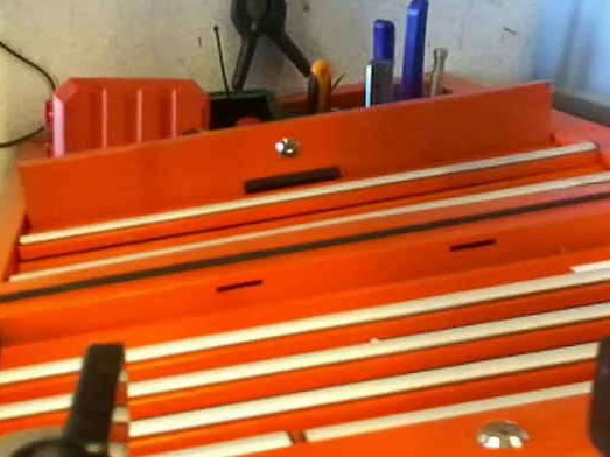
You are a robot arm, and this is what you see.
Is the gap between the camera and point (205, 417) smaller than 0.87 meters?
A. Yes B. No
A

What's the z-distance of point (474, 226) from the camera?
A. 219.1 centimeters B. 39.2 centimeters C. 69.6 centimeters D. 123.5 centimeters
C

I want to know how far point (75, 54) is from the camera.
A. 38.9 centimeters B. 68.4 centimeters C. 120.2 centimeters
C

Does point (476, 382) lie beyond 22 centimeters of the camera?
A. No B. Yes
B

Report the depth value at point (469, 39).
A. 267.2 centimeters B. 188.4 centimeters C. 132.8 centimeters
C

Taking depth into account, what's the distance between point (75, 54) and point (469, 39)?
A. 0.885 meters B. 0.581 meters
B

